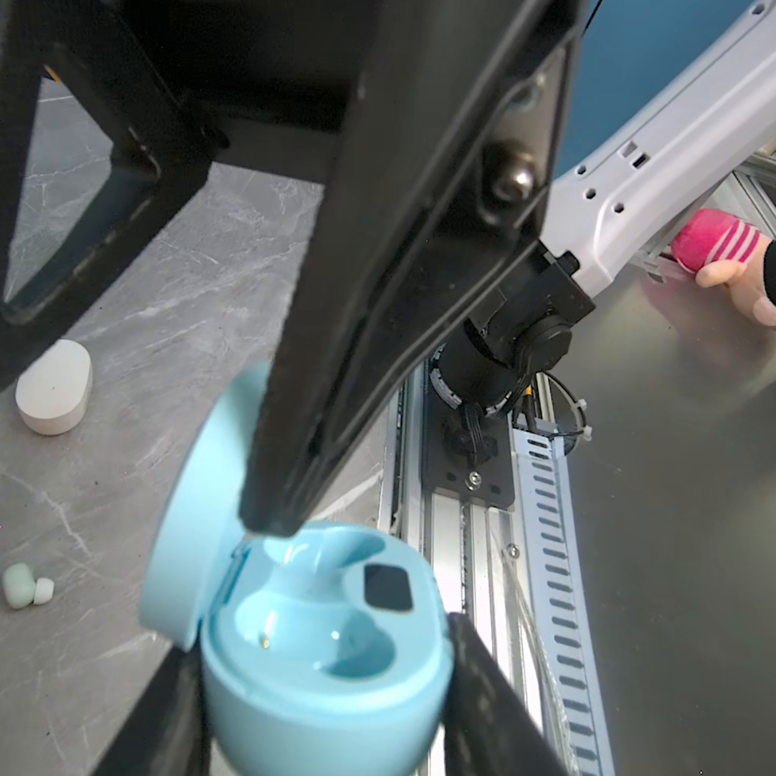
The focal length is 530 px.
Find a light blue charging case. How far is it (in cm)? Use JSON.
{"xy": [316, 615], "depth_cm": 8.3}
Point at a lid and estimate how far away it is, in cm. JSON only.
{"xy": [200, 533], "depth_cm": 7.3}
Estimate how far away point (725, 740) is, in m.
0.332
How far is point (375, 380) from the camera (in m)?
0.089
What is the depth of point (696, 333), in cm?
58.6
